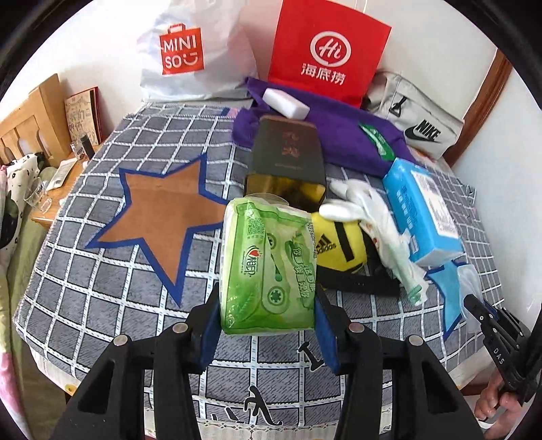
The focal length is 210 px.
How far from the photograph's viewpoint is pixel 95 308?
142 mm

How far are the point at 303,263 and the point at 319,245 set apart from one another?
4.02 inches

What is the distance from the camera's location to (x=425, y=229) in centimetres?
20.6

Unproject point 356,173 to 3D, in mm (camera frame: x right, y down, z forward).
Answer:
(142, -99, 303)

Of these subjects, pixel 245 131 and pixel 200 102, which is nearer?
pixel 245 131

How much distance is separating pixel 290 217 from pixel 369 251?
6.02 inches

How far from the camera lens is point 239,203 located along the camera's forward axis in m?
0.109

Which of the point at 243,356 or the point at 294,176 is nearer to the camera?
the point at 243,356

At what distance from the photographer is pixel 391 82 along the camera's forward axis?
1.076ft

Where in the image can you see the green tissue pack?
(268,267)

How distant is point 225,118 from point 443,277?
1.476ft

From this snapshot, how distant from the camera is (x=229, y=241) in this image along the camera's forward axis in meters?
0.103

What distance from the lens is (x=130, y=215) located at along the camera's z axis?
20.1cm

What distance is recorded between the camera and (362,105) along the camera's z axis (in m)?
0.415

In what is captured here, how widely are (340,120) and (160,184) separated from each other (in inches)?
15.03

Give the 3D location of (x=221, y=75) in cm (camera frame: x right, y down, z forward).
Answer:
(-8.6, -29.6, 29.4)

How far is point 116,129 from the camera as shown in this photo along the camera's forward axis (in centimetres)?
26.8

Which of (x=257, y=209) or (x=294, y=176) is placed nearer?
(x=257, y=209)

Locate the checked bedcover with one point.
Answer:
(85,291)
